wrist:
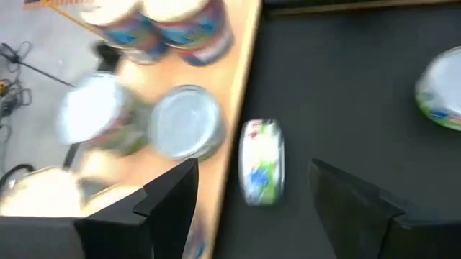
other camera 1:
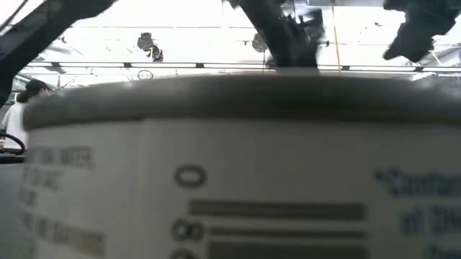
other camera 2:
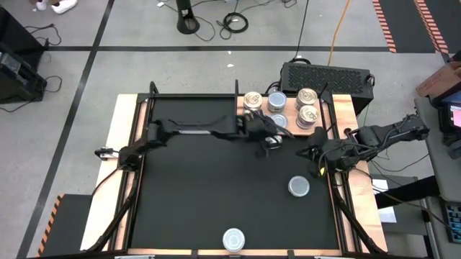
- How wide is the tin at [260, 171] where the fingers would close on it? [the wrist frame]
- Somewhere near 4.2 centimeters.
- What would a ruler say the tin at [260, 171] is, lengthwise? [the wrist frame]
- 8.2 centimeters or so.
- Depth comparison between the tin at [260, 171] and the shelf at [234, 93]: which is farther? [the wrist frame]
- Probably the shelf.
